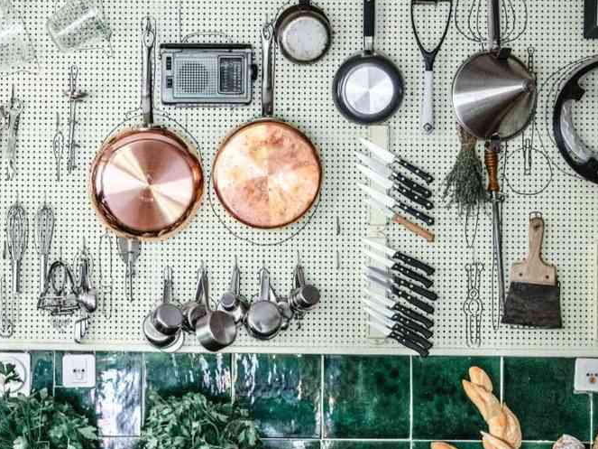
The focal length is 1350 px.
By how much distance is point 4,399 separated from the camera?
3.47 meters

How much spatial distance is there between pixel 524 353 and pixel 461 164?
525 mm

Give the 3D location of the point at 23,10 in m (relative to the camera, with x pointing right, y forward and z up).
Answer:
(-0.74, 3.60, 0.58)

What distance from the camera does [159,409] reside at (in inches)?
134

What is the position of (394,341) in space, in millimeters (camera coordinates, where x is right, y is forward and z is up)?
(253, 3593, -307)

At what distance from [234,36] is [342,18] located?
0.29 m

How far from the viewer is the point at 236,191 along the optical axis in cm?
355

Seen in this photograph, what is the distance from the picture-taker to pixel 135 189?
11.6 feet

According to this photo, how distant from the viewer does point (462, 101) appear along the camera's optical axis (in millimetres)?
3566

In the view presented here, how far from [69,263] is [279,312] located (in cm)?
59

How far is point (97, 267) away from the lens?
11.8 feet

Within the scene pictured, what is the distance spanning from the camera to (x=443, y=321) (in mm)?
3602

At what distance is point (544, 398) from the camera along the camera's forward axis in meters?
3.60

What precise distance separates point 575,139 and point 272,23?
86 cm

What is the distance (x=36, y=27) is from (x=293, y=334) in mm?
1072

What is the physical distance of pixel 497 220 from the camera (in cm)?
360

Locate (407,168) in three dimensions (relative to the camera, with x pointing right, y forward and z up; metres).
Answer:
(0.29, 3.59, 0.15)

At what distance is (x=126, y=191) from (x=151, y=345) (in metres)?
0.41
